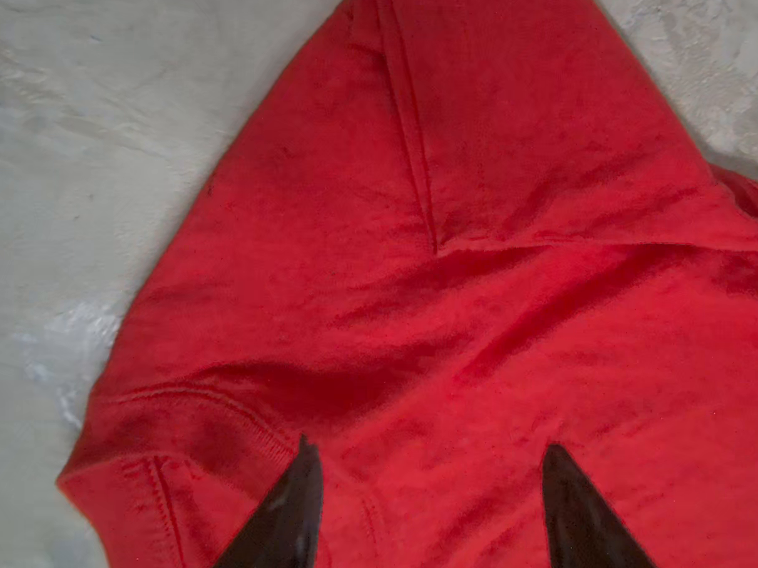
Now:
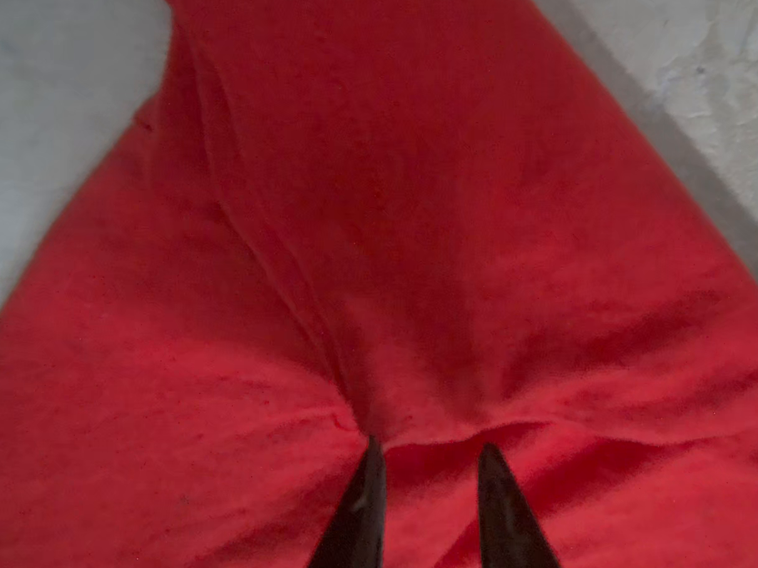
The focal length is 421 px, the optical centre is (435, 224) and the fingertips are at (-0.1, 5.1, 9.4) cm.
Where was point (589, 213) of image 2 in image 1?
[583, 82]
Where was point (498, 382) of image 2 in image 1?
[528, 202]
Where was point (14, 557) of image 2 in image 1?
[228, 296]
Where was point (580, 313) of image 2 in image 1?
[579, 152]
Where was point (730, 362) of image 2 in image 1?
[669, 182]
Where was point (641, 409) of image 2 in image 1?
[617, 216]
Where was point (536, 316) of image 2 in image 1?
[552, 155]
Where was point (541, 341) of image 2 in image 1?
[555, 172]
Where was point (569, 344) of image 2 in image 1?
[572, 174]
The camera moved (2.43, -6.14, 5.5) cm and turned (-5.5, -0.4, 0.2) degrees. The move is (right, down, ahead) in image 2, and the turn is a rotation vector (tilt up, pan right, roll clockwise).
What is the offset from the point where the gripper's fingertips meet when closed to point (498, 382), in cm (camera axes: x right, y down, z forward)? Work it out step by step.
Same point in image 1: (528, 202)
Lens distortion: small
Without the rotation = (528, 202) rotated by (5.5, 0.4, -0.2) degrees = (532, 161)
Parallax in y = 161 - 382 = -221 px
Pixels from centre = 161 - 224 = -63 px
Depth = (focal length * move down - pixels from centre * move ahead) / parallax = (421 * (-6.14) - (-63) * 5.5) / (-221) = (-2584.94 - (-346.5)) / (-221) = -2238.44 / (-221) = 10.1 cm
Right of the camera ≈ 1.5 cm
Down from the camera ≈ 3.6 cm
From the fingertips = (right, down, depth) - fingertips = (1.5, 3.6, 10.1) - (-0.1, 5.1, 9.4) = (1.6, -1.5, 0.7) cm
If I closed now, would that point be between the fingertips? maybe
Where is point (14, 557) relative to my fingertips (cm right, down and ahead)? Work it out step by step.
Same point in image 1: (228, 296)
Lens distortion: small
Without the rotation = (228, 296) rotated by (5.5, 0.4, -0.2) degrees = (234, 255)
Parallax in y = 255 - 557 = -302 px
Pixels from centre = 255 - 224 = 31 px
Depth = (focal length * move down - pixels from centre * move ahead) / parallax = (421 * (-6.14) - 31 * 5.5) / (-302) = (-2584.94 - 170.5) / (-302) = -2755.44 / (-302) = 9.1 cm
Right of the camera ≈ -9.1 cm
Down from the camera ≈ 6.8 cm
From the fingertips = (right, down, depth) - fingertips = (-9.1, 6.8, 9.1) - (-0.1, 5.1, 9.4) = (-9.0, 1.7, -0.3) cm
If I closed now, would that point be between the fingertips? no
